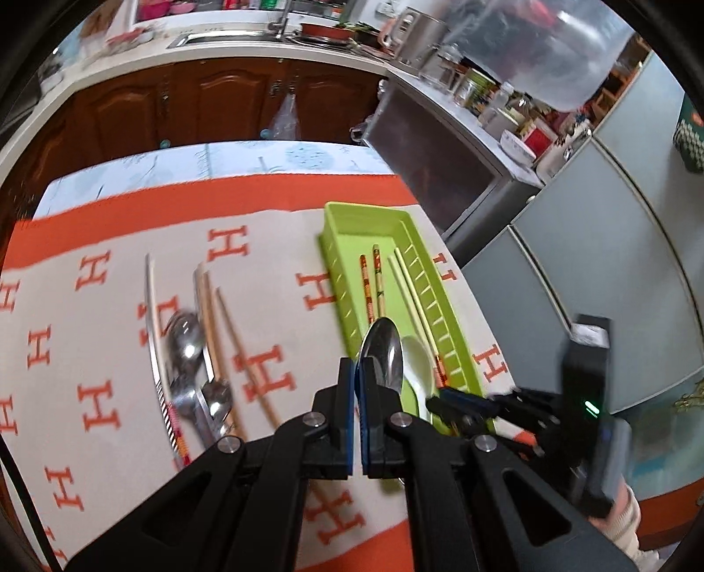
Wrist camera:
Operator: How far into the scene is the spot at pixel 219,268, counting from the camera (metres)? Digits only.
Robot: 0.263
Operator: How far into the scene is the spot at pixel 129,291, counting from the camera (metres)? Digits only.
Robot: 0.213
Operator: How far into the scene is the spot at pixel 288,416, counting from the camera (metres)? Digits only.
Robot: 0.220
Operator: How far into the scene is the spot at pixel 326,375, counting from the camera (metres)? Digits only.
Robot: 0.250
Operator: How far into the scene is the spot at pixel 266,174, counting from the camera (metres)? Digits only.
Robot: 0.355
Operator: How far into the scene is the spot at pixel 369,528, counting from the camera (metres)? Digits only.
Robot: 0.185
